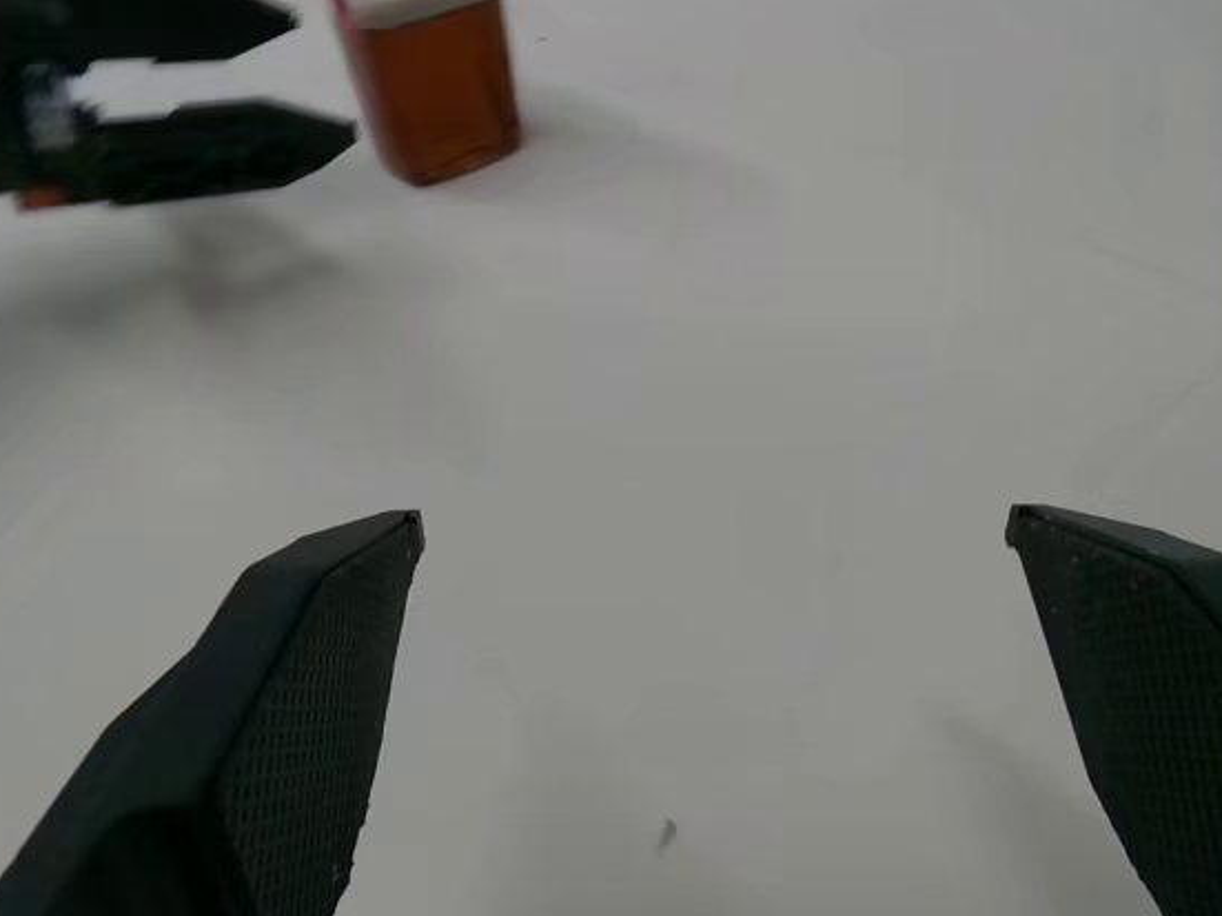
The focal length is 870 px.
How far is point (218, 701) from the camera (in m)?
0.06
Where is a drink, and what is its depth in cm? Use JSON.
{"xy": [431, 49], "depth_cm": 31.4}
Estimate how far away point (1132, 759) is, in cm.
7.7
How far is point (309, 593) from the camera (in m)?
0.07
